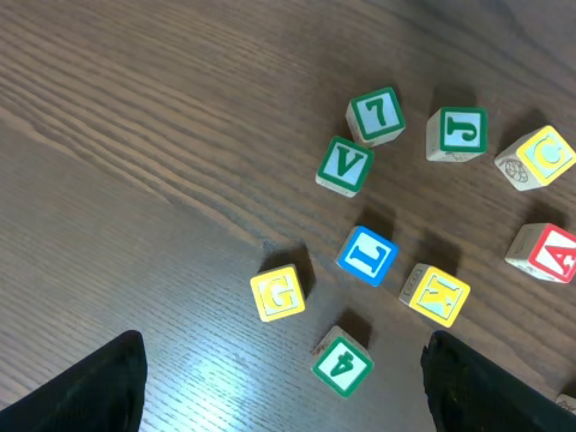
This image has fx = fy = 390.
To approach the cube at (x=376, y=118) from the side away from the yellow block at (x=276, y=289), do I come in from the left or right, in the camera view? right
If the robot pushed the yellow block at (x=276, y=289) sideways toward the cube at (x=376, y=118), would it push to the right or left, as seen by the camera? right
